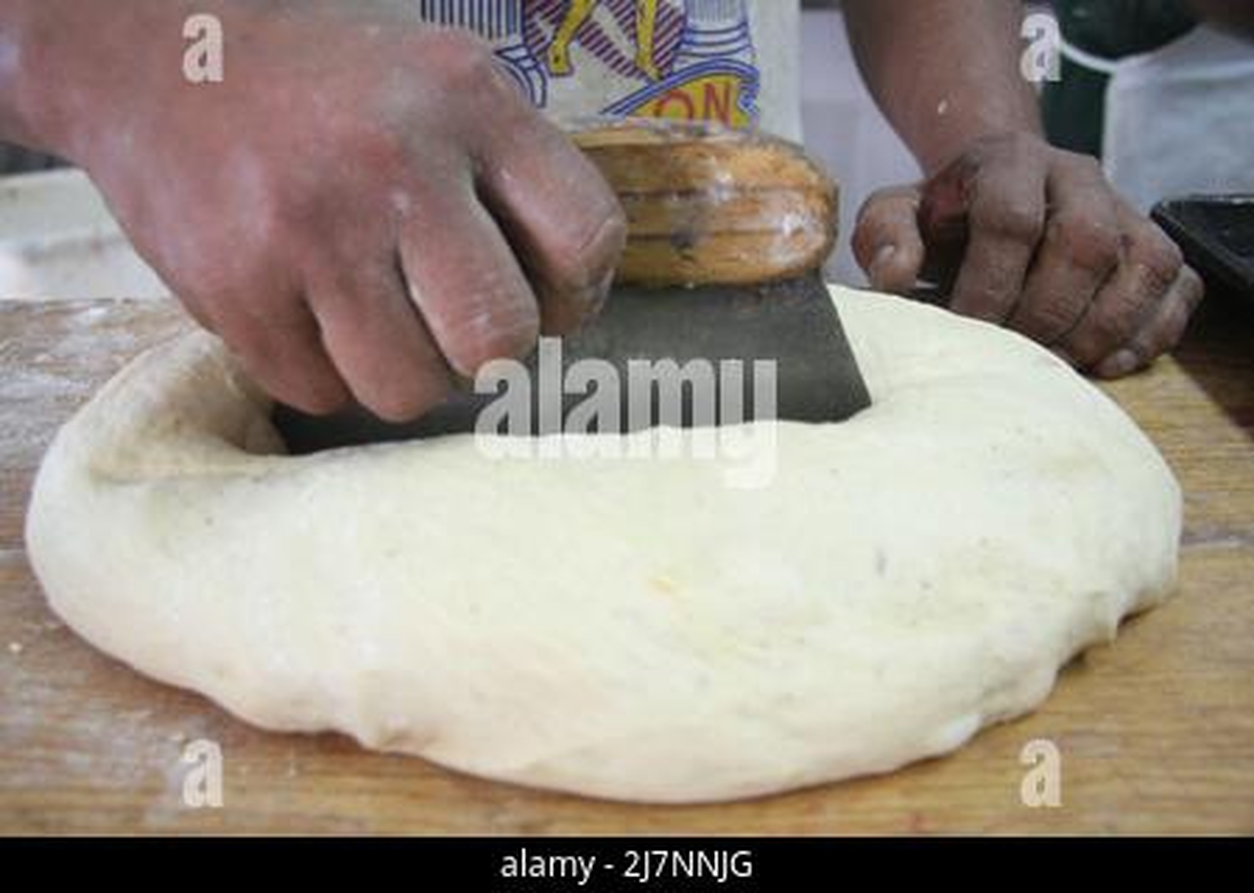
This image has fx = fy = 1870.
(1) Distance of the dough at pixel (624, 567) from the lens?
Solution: 45.8 cm
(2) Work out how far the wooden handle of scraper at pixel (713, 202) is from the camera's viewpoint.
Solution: 51.1 cm
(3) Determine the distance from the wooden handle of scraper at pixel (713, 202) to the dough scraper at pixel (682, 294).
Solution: 2.8 cm
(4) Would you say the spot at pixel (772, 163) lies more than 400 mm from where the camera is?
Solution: Yep
